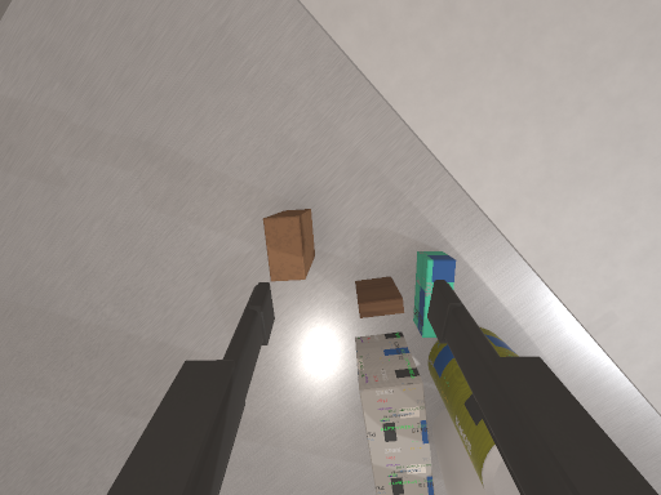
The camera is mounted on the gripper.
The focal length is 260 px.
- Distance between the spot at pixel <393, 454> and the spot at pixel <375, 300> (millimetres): 118mm
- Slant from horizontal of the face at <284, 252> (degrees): 0 degrees
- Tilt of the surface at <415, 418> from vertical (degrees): 90 degrees
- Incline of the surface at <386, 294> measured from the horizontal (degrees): 88 degrees
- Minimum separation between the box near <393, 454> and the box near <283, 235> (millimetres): 90mm
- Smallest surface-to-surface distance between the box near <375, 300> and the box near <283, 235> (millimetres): 43mm
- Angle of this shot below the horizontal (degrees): 77 degrees
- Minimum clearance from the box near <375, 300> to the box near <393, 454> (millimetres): 45mm
